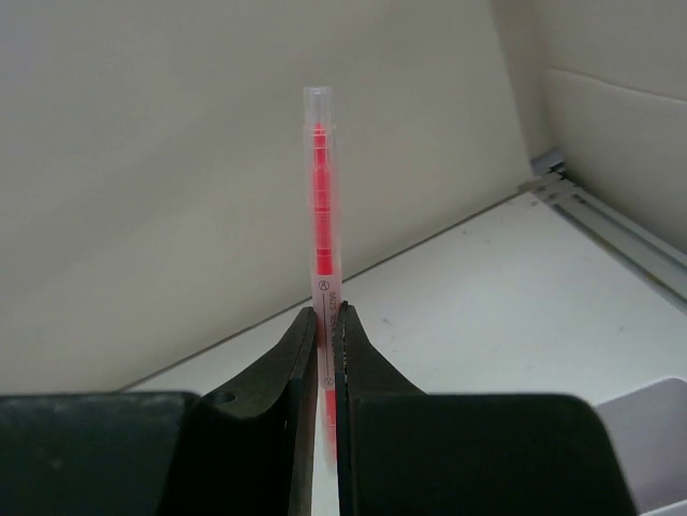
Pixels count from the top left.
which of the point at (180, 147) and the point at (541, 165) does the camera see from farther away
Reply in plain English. The point at (541, 165), I'd say.
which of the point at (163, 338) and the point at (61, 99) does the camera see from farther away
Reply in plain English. The point at (163, 338), I'd say.
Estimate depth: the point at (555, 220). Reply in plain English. 540 mm, roughly.
